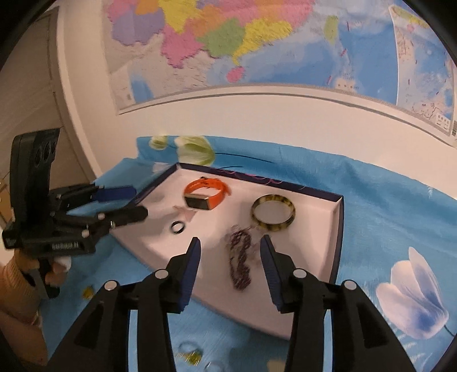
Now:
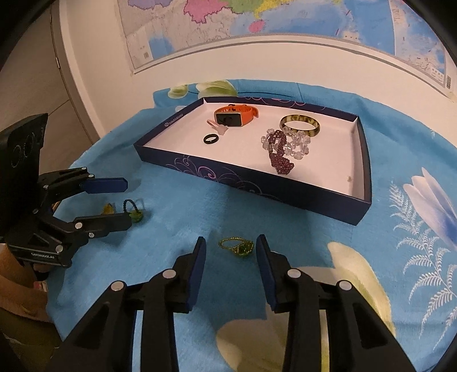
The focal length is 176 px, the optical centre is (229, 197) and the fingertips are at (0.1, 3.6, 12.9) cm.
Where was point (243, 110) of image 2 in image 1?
[214, 187]
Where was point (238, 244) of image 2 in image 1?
[191, 353]
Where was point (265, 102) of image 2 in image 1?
[239, 177]
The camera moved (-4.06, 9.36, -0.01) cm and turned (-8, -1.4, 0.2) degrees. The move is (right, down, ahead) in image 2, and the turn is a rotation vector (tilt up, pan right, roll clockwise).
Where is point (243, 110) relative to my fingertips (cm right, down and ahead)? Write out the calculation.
In image 1: (214, 187)
Lens distortion: too large to triangulate
Estimated depth ≈ 28.2 cm
Right of the camera ≈ 2.4 cm
Down from the camera ≈ -15.3 cm
From the fingertips = (right, down, depth) - fingertips = (2.4, -15.3, 28.2) - (0.1, 3.6, 12.9) = (2.3, -18.9, 15.3) cm
Is that point where the fingertips would close? no
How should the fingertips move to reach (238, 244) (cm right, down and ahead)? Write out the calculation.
In image 1: (191, 353)
Lens distortion: too large to triangulate
Estimated depth ≈ 13.4 cm
Right of the camera = (x - centre x) × depth / focal length = (238 - 229) × 13.4 / 176 = 0.7 cm
Down from the camera = (y - centre y) × depth / focal length = (244 - 197) × 13.4 / 176 = 3.6 cm
From the fingertips = (right, down, depth) - fingertips = (0.7, 3.6, 13.4) - (0.1, 3.6, 12.9) = (0.6, 0.0, 0.5) cm
Is that point where the fingertips would close? yes
